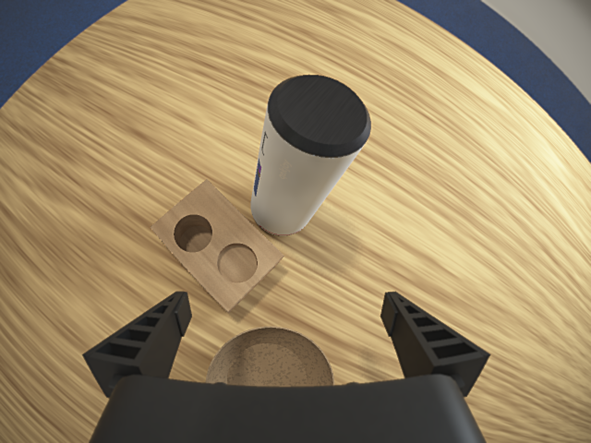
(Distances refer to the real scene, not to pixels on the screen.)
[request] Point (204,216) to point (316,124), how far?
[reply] About 120 millimetres
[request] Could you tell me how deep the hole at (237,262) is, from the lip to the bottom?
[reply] About 6 millimetres
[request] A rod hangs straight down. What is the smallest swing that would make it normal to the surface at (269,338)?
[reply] About 55 deg
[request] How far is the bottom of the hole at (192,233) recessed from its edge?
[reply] About 27 millimetres
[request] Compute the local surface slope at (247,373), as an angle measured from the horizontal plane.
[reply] About 0 deg
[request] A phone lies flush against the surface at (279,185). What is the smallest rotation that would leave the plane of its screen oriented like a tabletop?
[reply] About 90 deg
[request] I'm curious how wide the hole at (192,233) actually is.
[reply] About 29 millimetres
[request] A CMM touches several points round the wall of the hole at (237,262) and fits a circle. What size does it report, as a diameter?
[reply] About 29 millimetres
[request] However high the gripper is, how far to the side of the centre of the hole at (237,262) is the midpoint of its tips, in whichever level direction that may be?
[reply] About 41 millimetres
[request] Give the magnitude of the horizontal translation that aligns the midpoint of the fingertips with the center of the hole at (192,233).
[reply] About 78 millimetres
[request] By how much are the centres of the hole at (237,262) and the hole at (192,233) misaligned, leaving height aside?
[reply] About 39 millimetres
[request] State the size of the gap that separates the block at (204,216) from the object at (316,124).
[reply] About 10 millimetres
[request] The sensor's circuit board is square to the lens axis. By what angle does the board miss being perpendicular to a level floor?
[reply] About 68 deg
